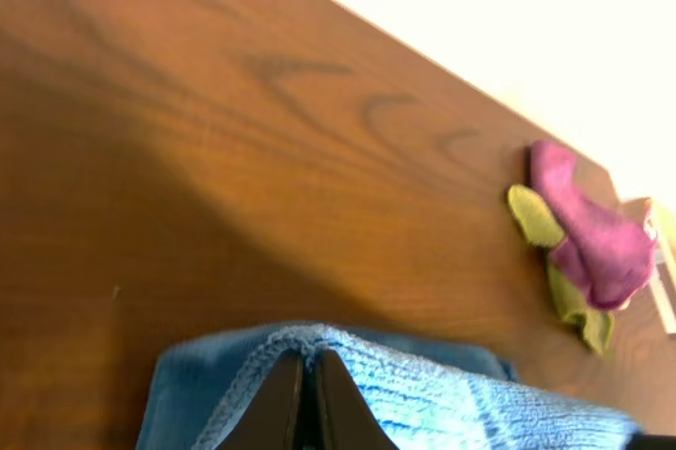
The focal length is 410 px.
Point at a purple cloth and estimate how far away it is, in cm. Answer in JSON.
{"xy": [601, 256], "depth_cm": 41.3}
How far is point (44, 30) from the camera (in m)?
0.171
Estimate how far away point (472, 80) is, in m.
0.482
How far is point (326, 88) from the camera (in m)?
0.288
